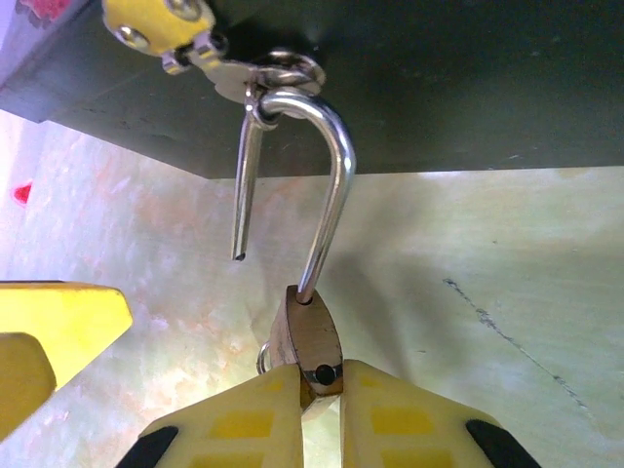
What's the distance from my viewpoint to the padlock located at (310, 336)?
approximately 95 millimetres
Not the pixel distance, the real one: how far is the padlock located at (310, 336) from the box latch located at (263, 74)?
approximately 62 millimetres
Depth of the box latch located at (263, 74) from the viewer?
approximately 63 millimetres
Could you check if the spot at pixel (599, 306) is closer to the camera than 100 millimetres? Write 1 for yes and 0 for no.
1
